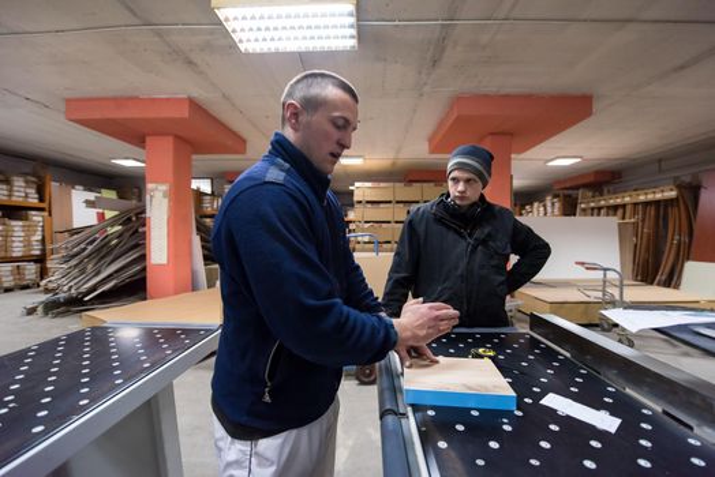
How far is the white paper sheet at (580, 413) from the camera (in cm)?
66.9
